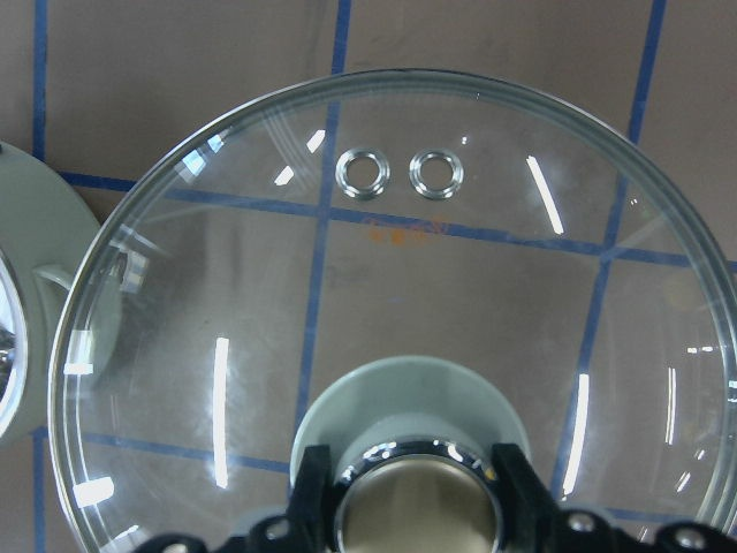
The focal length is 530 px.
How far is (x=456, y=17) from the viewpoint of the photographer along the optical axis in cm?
41.0

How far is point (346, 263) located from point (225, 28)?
20.8 cm

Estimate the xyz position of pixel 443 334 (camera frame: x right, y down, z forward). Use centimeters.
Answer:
(5.8, 5.2, 44.8)

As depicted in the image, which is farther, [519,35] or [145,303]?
[519,35]

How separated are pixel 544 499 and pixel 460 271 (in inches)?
12.14

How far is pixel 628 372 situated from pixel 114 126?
45.4 centimetres

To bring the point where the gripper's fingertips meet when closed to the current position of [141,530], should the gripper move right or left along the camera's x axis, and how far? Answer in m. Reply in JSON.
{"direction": "left", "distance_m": 0.099}

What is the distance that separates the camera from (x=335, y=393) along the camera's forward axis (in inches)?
5.89

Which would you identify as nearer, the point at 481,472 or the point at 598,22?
the point at 481,472

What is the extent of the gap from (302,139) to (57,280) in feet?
0.841

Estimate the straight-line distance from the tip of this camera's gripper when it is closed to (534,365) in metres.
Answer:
0.293

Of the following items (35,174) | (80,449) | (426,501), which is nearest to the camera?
(426,501)

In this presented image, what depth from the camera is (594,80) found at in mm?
414

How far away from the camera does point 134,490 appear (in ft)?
0.658

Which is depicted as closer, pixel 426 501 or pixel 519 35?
pixel 426 501

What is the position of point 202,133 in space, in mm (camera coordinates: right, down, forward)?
(-55, -45, 170)

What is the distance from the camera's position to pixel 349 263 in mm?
423

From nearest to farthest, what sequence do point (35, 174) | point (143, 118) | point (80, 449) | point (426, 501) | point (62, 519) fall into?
point (426, 501) < point (80, 449) < point (35, 174) < point (143, 118) < point (62, 519)

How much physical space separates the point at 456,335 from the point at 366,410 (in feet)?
1.009

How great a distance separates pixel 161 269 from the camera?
0.653 feet

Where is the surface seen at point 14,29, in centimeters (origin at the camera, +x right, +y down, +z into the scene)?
(-29.2, -19.7, 42.6)

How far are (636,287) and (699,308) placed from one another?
227 mm

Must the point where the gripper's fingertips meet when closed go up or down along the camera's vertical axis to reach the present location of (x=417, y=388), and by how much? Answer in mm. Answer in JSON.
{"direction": "up", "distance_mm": 28}

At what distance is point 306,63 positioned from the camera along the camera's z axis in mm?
422

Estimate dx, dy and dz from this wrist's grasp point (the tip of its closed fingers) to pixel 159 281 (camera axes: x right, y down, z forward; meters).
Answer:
(-0.092, -0.057, 0.041)

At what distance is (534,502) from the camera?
0.121 metres

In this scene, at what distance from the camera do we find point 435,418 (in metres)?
0.145
